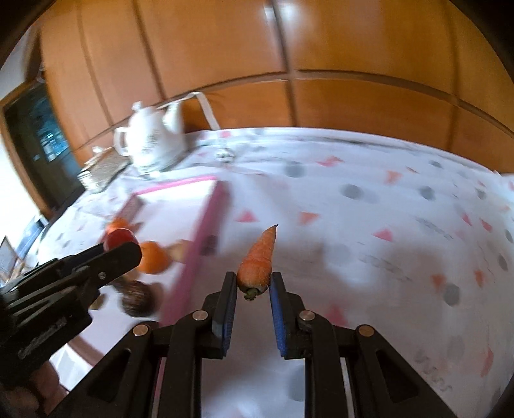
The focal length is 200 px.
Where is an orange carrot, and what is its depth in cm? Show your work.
Pixel: (260, 260)
Edges: (242, 259), (271, 264)
Size in the image = √((271 - 242)² + (264 - 259)²) = 29 px
Real size ≈ 1.8 cm
Distance from the camera = focal length · real size / size in the image = 200 · 1.8 / 29 = 12.4 cm
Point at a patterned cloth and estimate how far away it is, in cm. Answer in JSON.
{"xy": [385, 209], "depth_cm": 22.6}
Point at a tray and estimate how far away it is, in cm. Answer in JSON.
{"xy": [206, 231], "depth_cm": 23.8}
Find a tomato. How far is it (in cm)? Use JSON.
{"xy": [120, 238], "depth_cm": 12.3}
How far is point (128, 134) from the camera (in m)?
0.379
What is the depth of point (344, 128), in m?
0.361
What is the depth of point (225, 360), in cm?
13.8
